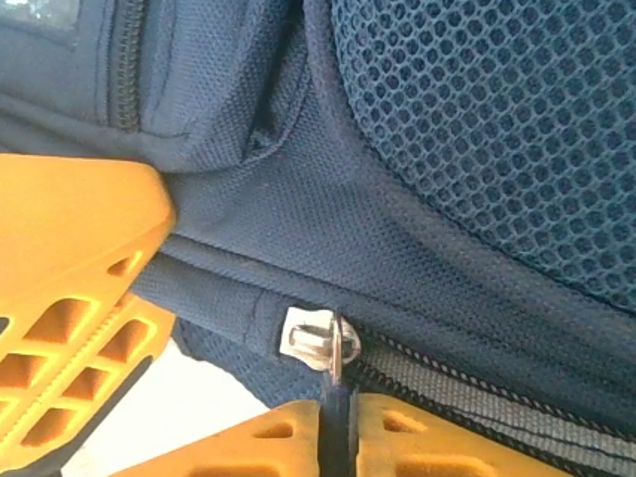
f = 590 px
Prompt: Could you tell me the width of the silver zipper slider near (319, 337)?
Response: about 1.5 cm

Prompt: depth of the silver zipper slider near (319, 337)
Response: about 10.1 cm

